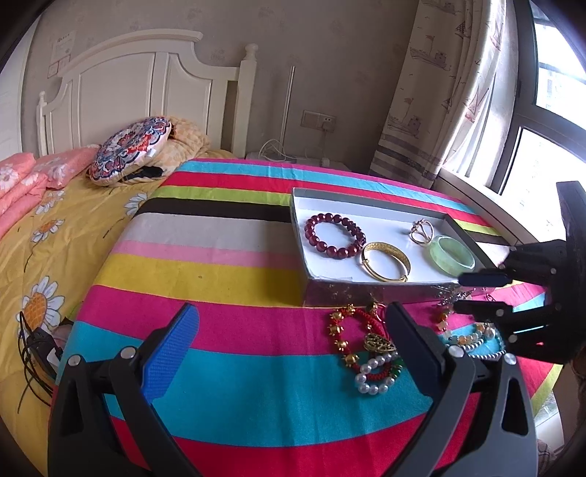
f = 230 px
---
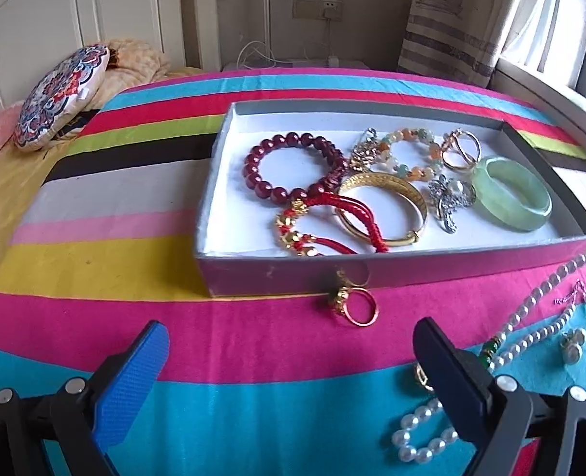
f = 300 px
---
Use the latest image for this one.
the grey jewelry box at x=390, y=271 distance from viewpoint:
14cm
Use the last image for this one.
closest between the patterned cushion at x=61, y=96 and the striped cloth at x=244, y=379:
the striped cloth
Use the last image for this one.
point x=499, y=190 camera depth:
18cm
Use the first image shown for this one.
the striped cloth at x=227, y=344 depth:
14cm
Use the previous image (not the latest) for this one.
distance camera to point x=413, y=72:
67cm
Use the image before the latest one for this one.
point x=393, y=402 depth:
12cm
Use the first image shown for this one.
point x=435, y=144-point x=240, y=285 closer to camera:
point x=240, y=285
